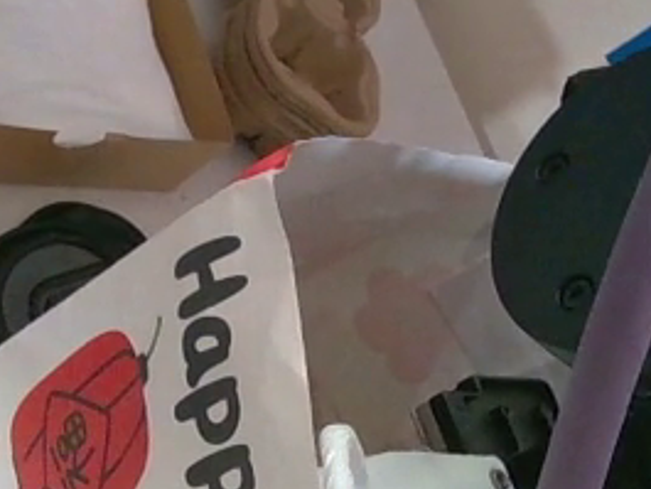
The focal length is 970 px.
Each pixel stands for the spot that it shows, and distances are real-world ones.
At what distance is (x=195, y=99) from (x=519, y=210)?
42.5 cm

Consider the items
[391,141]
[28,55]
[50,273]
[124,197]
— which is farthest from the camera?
[391,141]

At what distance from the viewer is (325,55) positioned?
2.137 feet

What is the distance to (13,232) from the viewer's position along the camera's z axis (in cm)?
45.2

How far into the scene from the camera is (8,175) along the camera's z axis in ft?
1.552

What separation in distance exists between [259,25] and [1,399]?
41.2 centimetres

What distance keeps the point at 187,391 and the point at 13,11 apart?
387 mm

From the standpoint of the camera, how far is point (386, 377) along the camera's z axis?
0.260 meters

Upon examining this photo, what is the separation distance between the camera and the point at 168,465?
0.175 meters

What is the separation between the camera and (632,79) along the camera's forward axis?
0.160 metres

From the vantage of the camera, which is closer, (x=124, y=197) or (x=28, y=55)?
(x=28, y=55)

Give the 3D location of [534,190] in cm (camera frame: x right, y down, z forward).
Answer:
(3.6, -0.9, 16.5)

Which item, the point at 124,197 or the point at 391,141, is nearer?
the point at 124,197

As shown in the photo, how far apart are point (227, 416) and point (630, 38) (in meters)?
0.806

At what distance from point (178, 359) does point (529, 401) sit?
12.3 centimetres

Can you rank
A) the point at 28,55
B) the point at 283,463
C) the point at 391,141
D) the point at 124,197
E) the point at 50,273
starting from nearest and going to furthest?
the point at 283,463, the point at 50,273, the point at 28,55, the point at 124,197, the point at 391,141

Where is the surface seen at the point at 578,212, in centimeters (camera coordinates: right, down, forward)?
(4.0, -0.5, 15.5)

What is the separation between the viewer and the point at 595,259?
147mm

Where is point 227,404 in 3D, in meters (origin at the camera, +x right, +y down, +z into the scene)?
(-0.017, 0.027, 0.166)

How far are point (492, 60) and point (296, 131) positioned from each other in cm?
43.1

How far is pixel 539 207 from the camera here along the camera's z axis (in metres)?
0.162

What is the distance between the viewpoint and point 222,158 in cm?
61.6
